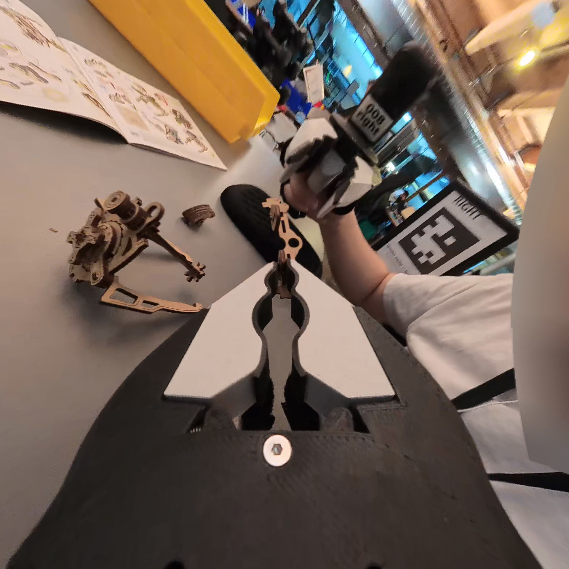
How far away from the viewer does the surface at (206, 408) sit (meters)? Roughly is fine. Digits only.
0.06
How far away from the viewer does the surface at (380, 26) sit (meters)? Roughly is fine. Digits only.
4.41
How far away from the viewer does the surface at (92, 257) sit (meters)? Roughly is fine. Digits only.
0.13
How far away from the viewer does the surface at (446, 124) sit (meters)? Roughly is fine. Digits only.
4.86
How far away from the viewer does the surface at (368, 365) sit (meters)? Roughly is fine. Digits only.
0.07
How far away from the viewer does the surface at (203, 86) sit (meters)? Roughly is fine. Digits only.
0.39
